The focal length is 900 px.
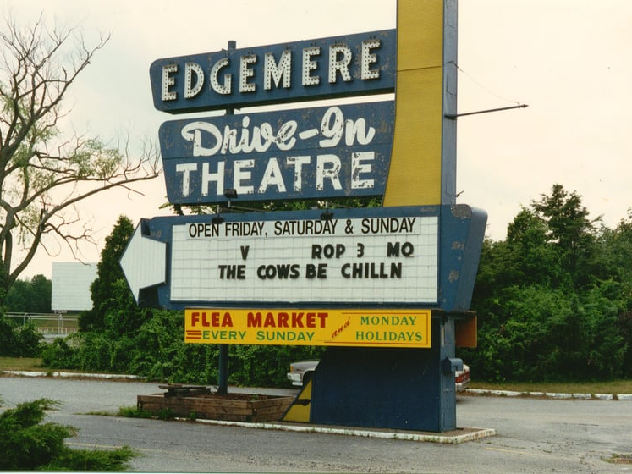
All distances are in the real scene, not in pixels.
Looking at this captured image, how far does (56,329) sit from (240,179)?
5125cm

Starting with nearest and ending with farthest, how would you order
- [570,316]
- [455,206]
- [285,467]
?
[285,467] → [455,206] → [570,316]

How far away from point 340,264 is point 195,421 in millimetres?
4158

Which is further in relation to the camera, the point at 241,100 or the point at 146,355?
the point at 146,355

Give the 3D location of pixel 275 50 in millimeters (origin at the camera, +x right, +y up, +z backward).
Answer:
(-761, 3497, -16812)

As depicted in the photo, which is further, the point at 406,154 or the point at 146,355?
the point at 146,355

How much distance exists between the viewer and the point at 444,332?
15298mm

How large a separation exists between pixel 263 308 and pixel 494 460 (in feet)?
16.9

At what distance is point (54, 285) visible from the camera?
70303mm

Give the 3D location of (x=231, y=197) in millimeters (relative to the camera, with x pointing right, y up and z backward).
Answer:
(-1585, 737, -16796)

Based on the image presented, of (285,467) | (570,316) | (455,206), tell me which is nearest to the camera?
(285,467)

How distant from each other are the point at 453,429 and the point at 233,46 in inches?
329

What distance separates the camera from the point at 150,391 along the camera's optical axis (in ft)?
78.8

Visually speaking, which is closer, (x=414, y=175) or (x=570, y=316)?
(x=414, y=175)

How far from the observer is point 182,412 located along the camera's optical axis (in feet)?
55.8

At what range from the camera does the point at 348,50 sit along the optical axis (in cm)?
1606

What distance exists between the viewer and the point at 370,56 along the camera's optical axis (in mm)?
15805

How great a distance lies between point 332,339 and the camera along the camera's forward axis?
1525 centimetres

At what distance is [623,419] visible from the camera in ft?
64.4

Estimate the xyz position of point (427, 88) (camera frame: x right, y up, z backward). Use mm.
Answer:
(1898, 2524, -15243)

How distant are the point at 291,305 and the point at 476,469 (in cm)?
508

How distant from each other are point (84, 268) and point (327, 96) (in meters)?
57.0

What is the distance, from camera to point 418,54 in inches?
605
